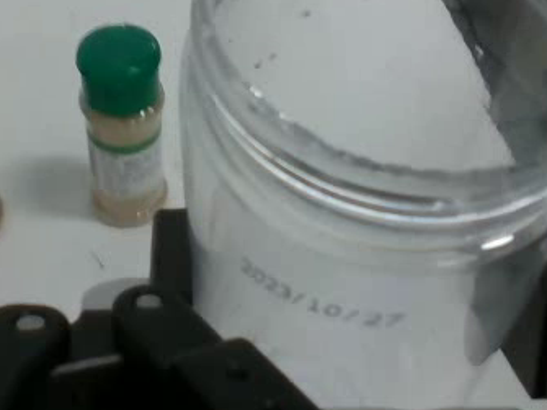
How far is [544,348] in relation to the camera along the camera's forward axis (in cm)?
16.4

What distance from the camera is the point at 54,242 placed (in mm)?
464

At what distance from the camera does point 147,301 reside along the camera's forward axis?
14.8 centimetres

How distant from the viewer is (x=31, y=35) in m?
0.55

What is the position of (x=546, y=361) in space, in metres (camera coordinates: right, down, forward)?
(0.043, 0.025, 0.164)

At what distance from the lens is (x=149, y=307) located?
0.15 metres

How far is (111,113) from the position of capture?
1.350ft

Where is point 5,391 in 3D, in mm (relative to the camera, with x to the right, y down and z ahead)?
(-33, 23, 122)

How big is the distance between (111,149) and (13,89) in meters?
0.12

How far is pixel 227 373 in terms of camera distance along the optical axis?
12.0 centimetres

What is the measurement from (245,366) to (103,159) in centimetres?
32.5

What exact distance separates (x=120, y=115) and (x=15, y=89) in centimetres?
13.5

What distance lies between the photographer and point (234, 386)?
117mm

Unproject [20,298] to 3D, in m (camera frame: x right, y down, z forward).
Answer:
(-0.115, 0.043, 0.444)

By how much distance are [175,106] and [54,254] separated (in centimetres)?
11.1

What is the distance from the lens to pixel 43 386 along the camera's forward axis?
134 millimetres
